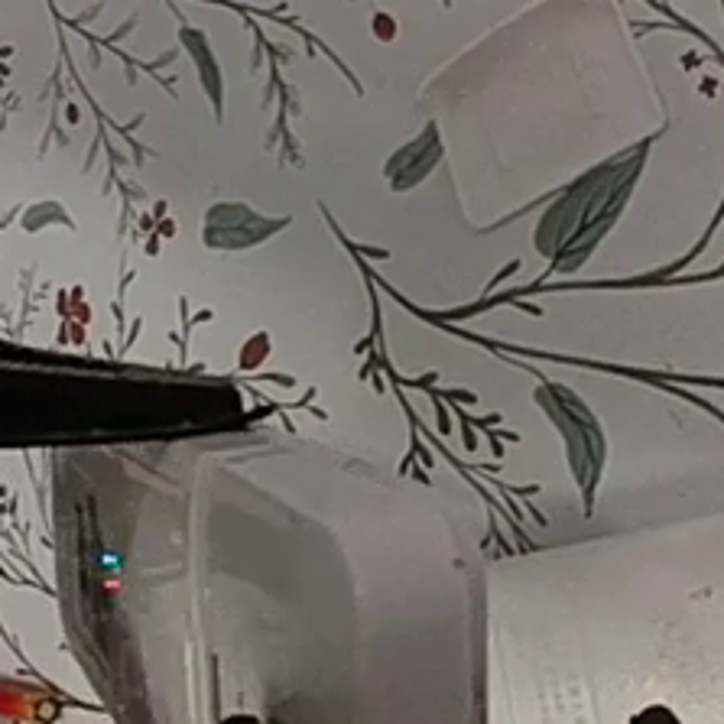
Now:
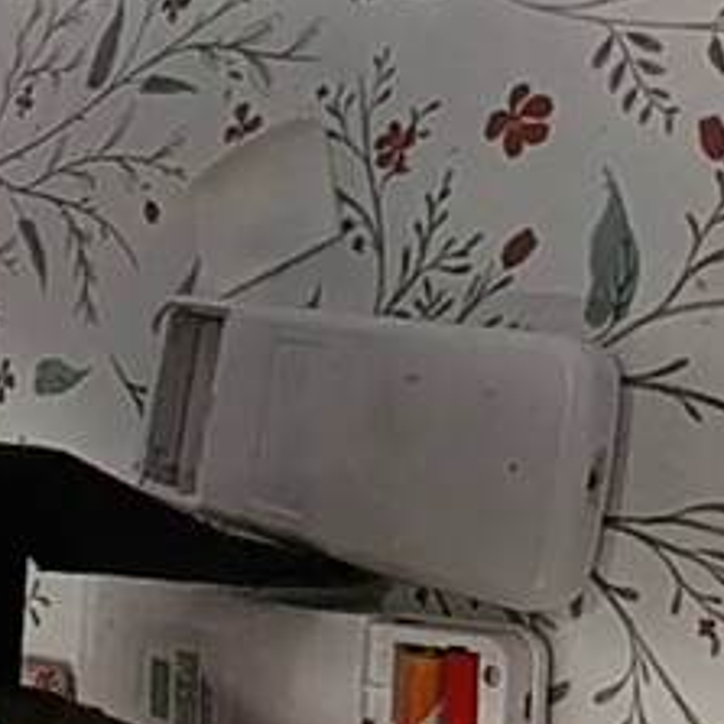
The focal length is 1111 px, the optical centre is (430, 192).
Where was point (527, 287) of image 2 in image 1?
out of view
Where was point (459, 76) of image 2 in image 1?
out of view
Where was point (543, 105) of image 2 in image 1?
out of view
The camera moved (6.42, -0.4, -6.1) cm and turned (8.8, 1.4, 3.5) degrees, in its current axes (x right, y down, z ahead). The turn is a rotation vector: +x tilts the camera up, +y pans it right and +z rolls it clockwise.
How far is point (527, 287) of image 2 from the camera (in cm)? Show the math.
In image 1: out of view, so can't triangulate
Depth ≈ 23.4 cm
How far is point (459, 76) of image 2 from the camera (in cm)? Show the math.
In image 1: out of view, so can't triangulate
Depth ≈ 26.0 cm
